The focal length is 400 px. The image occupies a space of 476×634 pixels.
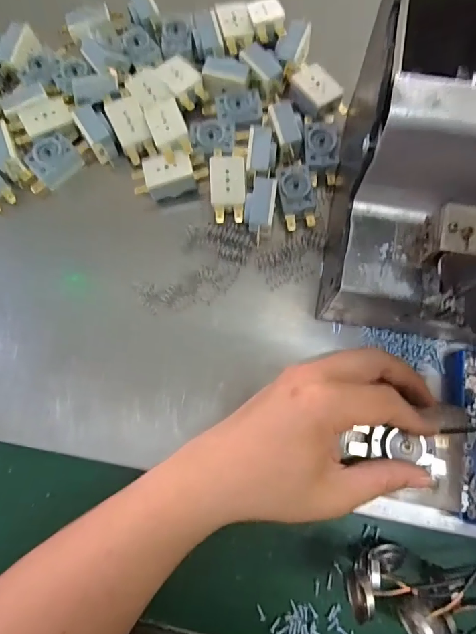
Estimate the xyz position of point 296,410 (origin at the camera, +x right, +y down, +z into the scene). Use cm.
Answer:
(3.1, 4.9, 20.9)

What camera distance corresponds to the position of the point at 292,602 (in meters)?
0.28

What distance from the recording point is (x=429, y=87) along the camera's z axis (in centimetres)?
17.2

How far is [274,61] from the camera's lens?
328mm

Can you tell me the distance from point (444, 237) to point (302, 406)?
0.364 ft

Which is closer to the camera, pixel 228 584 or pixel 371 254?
pixel 371 254

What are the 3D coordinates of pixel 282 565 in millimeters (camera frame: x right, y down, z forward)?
(31, 176, 282)

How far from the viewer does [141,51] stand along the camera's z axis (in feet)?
1.13

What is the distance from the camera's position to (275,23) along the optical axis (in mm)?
334

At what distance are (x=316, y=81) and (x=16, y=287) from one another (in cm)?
29.1

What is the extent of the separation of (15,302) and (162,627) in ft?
0.86

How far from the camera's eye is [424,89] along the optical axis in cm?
17.2

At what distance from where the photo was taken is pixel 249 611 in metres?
0.28

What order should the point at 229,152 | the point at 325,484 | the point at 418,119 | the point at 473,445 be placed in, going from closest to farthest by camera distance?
the point at 418,119 < the point at 325,484 < the point at 473,445 < the point at 229,152

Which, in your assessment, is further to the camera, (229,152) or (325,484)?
(229,152)

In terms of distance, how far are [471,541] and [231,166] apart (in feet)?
1.03

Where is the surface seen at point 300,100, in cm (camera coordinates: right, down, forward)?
(5.2, -17.8, 33.1)

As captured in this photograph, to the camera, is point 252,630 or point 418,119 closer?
point 418,119

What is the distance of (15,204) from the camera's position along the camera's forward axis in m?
0.33

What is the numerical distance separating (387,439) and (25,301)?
283 mm

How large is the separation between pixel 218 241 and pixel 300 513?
7.61 inches

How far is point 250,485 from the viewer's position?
0.22 m

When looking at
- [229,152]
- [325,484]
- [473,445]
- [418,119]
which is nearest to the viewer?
[418,119]
